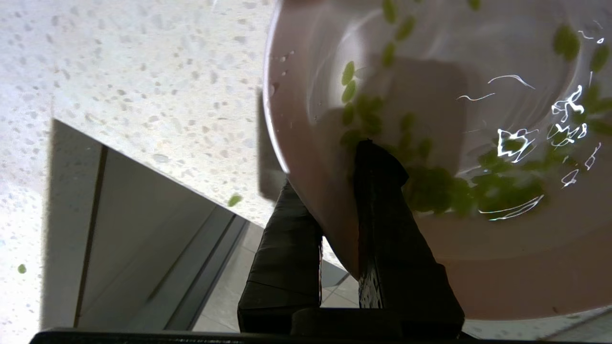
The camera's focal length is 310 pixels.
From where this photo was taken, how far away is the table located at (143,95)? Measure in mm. 137mm
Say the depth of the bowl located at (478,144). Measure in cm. 13.1cm
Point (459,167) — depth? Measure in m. 0.136m
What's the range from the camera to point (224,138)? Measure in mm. 144mm
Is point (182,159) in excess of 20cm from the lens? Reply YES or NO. NO
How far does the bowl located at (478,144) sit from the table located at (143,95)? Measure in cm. 14.7cm
